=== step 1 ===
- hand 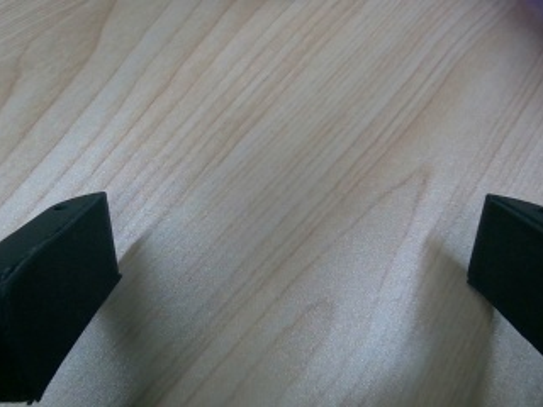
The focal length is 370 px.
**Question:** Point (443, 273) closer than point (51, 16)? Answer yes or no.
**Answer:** yes

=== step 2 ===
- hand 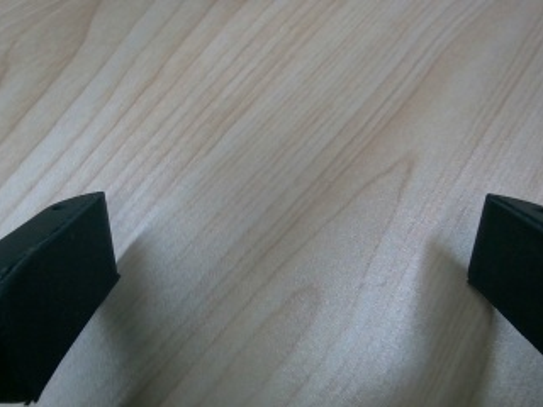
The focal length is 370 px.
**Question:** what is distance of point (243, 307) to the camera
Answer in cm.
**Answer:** about 9.3 centimetres

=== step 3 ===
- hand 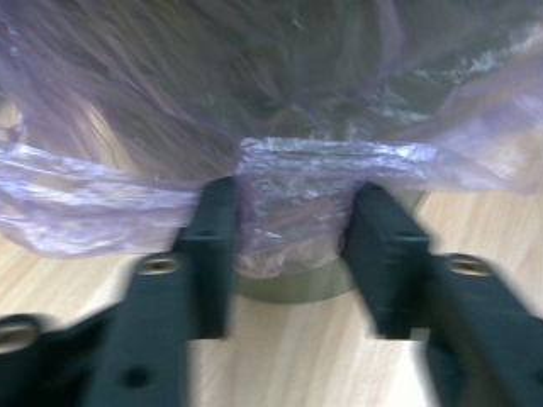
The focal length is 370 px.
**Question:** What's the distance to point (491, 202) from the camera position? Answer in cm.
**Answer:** about 25.8 centimetres

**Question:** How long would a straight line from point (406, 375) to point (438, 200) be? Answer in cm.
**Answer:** about 12.5 centimetres

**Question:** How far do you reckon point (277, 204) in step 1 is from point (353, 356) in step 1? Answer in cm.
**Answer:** about 4.4 centimetres

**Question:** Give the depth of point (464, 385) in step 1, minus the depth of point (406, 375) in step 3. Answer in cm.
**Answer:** -10.4 centimetres

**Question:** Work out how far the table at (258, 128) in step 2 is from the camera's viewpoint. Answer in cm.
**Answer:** about 11.5 centimetres

